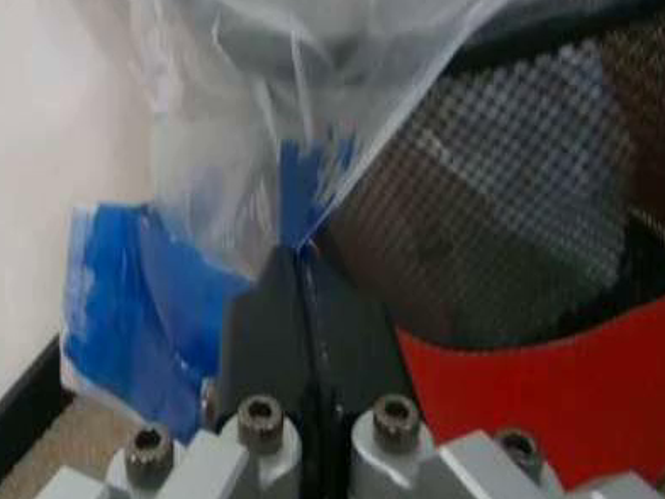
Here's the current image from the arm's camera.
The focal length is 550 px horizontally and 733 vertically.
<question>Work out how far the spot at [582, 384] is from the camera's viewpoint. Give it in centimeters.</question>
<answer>22.5</answer>
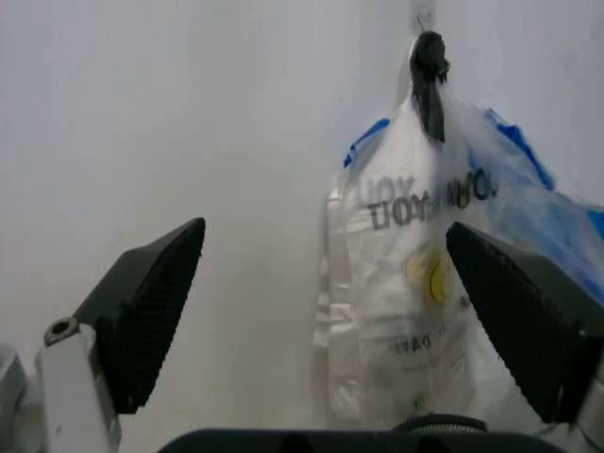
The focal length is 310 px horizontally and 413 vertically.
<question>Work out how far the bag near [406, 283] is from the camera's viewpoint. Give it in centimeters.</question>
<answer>42.9</answer>
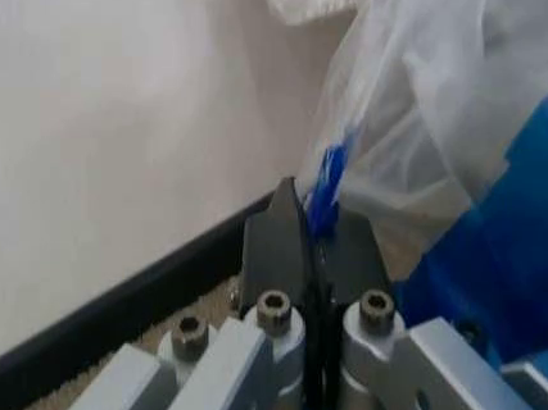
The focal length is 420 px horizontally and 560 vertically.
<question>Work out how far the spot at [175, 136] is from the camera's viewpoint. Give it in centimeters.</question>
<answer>30.8</answer>
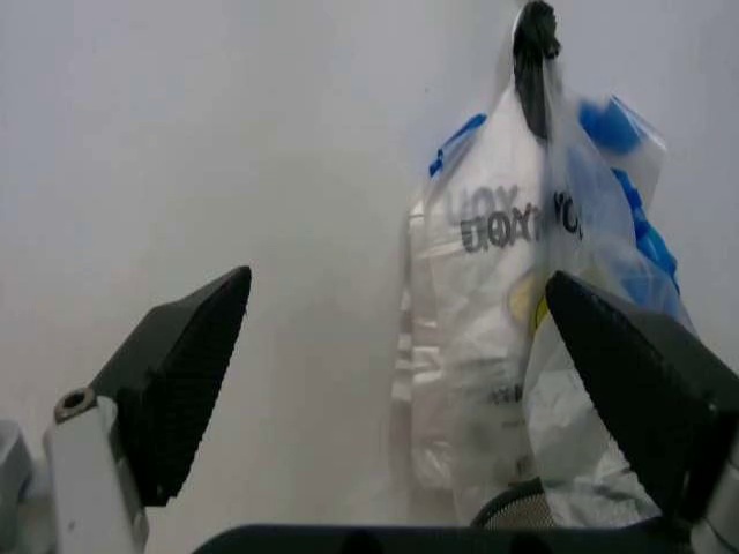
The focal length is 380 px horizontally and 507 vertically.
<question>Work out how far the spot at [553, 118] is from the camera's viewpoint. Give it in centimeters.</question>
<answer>43.3</answer>
